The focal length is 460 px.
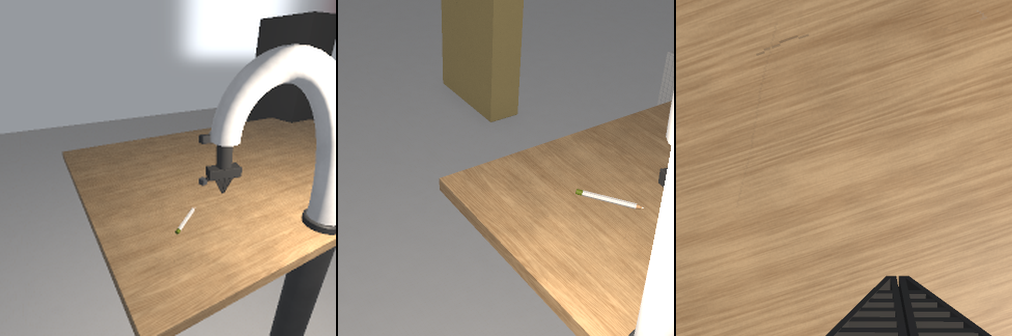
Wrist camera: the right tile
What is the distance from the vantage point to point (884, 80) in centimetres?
15.4

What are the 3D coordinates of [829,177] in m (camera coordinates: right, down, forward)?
(-0.005, 0.003, 0.162)

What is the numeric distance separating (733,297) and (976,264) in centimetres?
9.1

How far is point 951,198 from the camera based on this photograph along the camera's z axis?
0.164 metres

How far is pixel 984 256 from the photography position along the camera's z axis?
0.170 meters

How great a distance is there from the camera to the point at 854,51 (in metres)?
0.152

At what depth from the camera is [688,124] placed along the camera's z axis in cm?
15.7

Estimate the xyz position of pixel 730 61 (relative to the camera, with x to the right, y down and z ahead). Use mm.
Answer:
(-37, -35, 152)

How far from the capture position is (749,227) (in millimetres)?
166

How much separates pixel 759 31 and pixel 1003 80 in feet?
0.272

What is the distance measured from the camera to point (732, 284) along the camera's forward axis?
17.1 centimetres

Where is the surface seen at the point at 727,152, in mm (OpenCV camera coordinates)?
(-40, -5, 159)

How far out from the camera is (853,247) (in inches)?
6.62

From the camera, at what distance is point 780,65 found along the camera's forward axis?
0.501 feet
